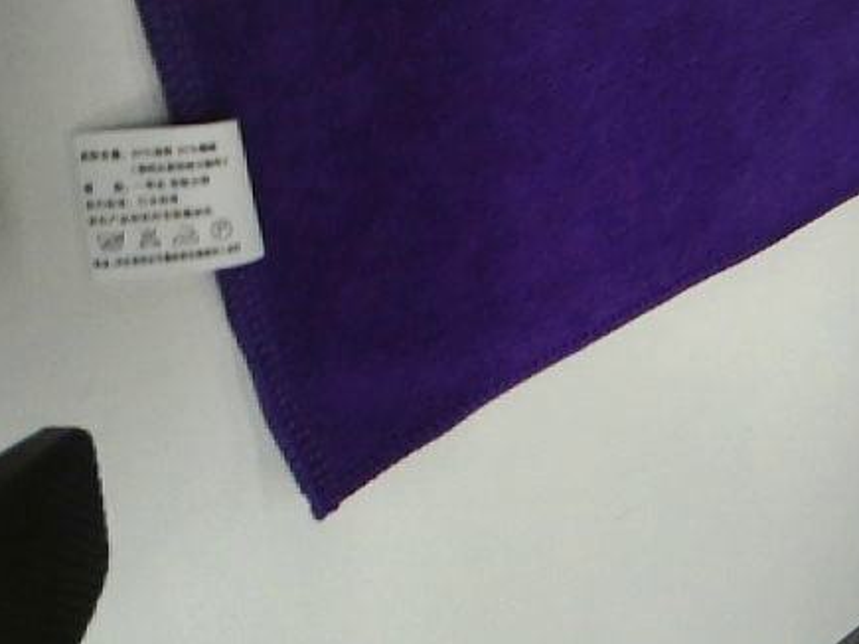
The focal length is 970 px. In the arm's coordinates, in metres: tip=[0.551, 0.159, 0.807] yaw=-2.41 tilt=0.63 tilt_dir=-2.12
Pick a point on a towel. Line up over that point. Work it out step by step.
Towel: at (546, 64)
Spot straight below the gripper: (253, 339)
Error right in the picture: about 0.071 m
Error up in the picture: about 0.051 m
Picture right, in the arm's axes = (cos(yaw), sin(yaw)) = (cos(-2.41), sin(-2.41)) = (-0.744, -0.668)
Picture up, in the arm's axes = (-sin(yaw), cos(yaw)) = (0.668, -0.744)
Move = error right * picture right + error up * picture up = 0.071 * (-0.744, -0.668) + 0.051 * (0.668, -0.744) = (-0.019, -0.085) m
Goal = tip + move = (0.551, 0.159) + (-0.019, -0.085) = (0.532, 0.074) m
Length of the move = sqrt((-0.019)^2 + (-0.085)^2) = 0.087 m
Lined up before the move (within 0.02 m)? 0.087 >= 0.02, so no
